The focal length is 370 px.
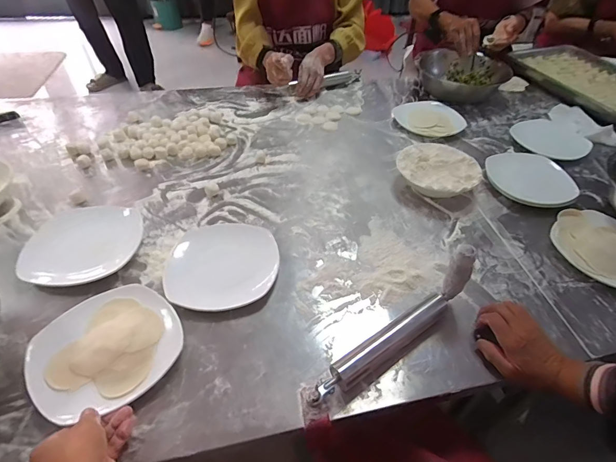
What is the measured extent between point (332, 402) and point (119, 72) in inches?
106.51

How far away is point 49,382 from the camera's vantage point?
19.38 inches

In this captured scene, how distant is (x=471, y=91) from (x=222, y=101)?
28.77 inches

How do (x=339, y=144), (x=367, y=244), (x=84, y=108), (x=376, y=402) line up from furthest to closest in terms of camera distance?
(x=84, y=108)
(x=339, y=144)
(x=367, y=244)
(x=376, y=402)

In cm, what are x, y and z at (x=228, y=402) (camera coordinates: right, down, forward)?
(-10.1, 22.0, 48.3)

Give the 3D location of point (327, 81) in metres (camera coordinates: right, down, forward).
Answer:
(0.063, -0.460, 1.131)

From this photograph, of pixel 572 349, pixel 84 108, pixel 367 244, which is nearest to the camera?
pixel 572 349

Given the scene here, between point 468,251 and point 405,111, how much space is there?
2.156 feet

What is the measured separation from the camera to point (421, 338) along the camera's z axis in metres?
0.532

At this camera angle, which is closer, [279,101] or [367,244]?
[367,244]

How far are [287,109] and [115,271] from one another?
2.143 ft

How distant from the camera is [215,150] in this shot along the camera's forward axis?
0.877 meters

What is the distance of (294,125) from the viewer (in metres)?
0.990

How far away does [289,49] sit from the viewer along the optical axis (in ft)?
4.067

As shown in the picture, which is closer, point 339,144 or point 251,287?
point 251,287

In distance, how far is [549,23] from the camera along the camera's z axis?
1.710m

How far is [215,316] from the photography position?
572 mm

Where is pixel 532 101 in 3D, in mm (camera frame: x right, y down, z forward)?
(729, -420, 1145)

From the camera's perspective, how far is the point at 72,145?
87.3cm

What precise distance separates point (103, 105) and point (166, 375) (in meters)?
0.857

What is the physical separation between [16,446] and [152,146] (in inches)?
24.05

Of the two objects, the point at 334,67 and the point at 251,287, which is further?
the point at 334,67

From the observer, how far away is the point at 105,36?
93.97 inches
